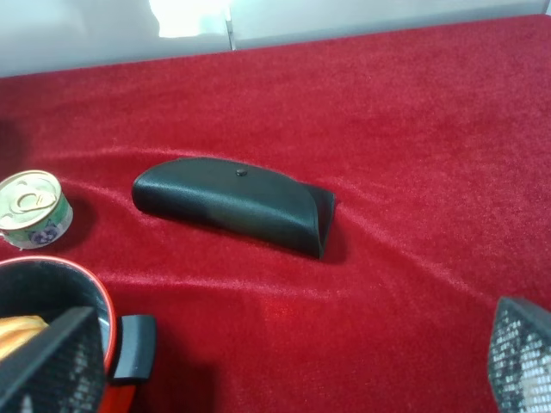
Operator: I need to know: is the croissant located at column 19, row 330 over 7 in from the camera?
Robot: Yep
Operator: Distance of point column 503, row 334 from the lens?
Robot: 4.1 in
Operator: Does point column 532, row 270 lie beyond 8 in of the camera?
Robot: Yep
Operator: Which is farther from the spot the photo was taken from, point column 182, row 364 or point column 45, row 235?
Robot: Point column 45, row 235
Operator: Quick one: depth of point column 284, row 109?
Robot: 22.3 in
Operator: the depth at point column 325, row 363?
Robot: 15.3 in
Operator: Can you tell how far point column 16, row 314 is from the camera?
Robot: 16.5 in
